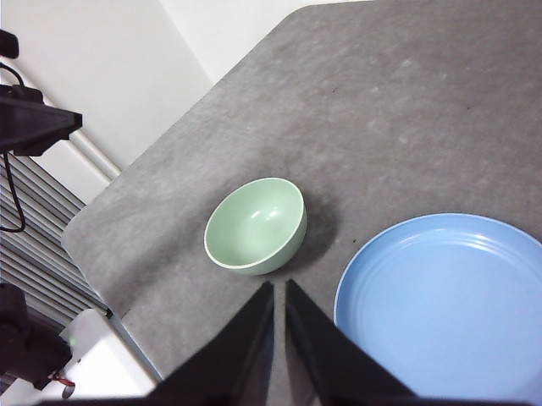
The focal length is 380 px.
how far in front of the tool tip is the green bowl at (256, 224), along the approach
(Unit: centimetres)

37.8 cm

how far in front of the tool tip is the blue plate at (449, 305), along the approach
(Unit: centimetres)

19.3 cm

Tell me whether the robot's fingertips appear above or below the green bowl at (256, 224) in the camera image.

below

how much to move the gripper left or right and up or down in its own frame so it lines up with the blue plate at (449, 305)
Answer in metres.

0.159 m right and 0.148 m down

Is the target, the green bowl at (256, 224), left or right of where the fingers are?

left

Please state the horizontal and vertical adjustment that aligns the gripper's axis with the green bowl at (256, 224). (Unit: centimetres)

3.0 cm left and 14.9 cm down

